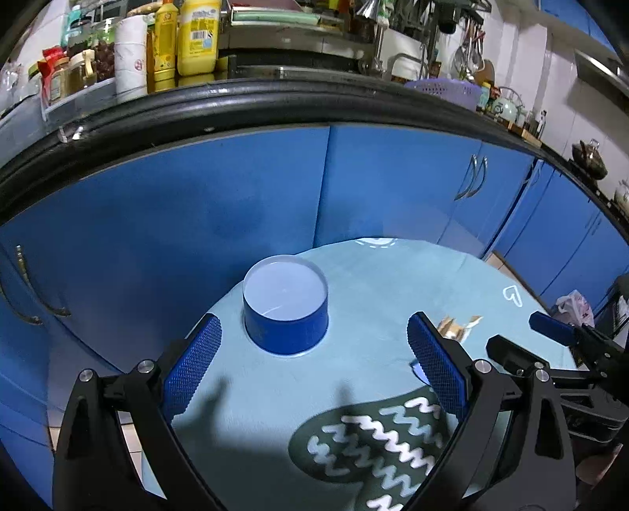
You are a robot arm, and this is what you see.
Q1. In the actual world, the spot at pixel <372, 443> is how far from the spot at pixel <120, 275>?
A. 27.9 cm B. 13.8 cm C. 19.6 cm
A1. A

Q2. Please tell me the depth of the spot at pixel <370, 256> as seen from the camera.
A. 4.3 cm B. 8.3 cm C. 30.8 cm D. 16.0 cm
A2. C

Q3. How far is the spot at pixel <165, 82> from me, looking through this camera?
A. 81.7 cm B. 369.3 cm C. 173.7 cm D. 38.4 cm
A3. D

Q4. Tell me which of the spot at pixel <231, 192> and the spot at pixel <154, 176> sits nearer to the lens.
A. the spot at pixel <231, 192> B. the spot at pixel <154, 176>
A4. B

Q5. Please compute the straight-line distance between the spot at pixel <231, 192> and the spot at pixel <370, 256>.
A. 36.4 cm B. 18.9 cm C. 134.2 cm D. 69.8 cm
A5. B

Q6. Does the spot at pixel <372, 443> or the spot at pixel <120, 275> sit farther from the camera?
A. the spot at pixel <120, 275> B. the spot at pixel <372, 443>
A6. A

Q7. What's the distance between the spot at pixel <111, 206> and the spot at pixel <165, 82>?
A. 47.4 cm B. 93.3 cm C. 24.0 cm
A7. A

